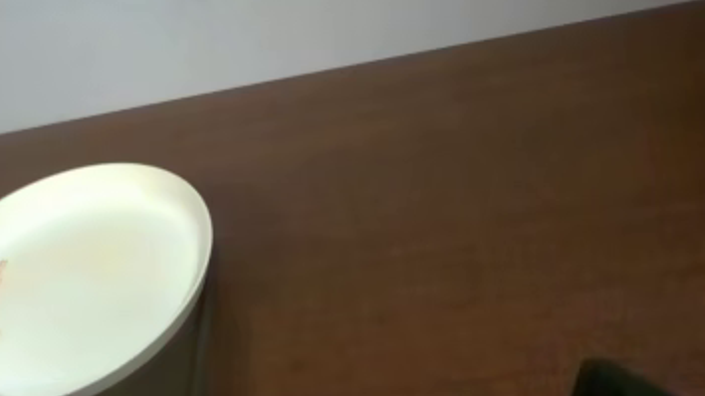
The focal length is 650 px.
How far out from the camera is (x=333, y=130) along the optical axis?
0.514 m

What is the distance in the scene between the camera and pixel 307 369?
319 mm

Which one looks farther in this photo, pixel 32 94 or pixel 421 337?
pixel 32 94

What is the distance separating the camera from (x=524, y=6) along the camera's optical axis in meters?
0.608

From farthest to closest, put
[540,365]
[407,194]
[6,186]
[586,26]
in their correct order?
[586,26], [6,186], [407,194], [540,365]

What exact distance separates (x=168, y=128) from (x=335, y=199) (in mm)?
208

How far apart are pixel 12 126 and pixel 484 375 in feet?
1.713

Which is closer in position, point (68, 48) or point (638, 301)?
point (638, 301)

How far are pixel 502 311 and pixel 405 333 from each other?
0.161 ft

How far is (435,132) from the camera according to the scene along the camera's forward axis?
1.603 ft

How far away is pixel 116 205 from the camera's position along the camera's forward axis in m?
0.429

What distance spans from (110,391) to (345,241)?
0.157 m

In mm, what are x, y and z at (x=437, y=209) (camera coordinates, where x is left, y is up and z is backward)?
(-50, -7, -411)

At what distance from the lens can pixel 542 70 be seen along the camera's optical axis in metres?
0.547

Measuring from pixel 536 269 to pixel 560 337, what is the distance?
0.047 m

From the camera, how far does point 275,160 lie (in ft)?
1.600

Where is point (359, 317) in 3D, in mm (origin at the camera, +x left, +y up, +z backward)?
(-2, -61, -343)

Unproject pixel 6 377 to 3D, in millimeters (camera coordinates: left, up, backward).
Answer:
(186, -98, -332)

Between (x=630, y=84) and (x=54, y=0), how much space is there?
0.485m

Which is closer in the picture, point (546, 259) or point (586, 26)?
point (546, 259)

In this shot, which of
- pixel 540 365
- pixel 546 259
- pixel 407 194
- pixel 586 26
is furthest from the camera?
pixel 586 26

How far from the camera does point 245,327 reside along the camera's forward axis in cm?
34.6

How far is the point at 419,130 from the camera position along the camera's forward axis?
495 millimetres
